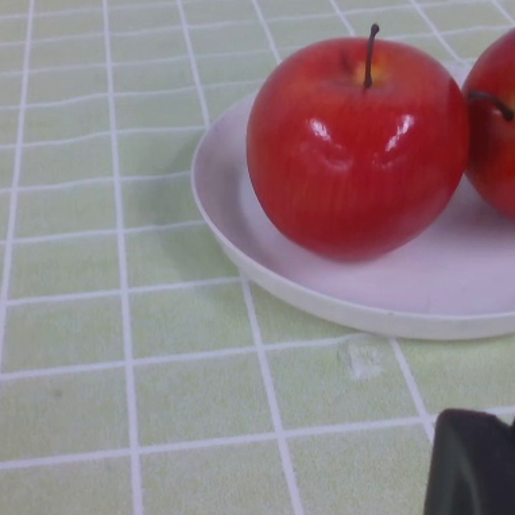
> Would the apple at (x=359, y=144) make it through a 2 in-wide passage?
no
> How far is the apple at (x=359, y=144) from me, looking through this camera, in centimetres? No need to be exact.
28 cm
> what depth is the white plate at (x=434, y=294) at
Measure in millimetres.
306 mm
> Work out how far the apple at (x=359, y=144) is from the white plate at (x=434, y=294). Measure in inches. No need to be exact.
3 in
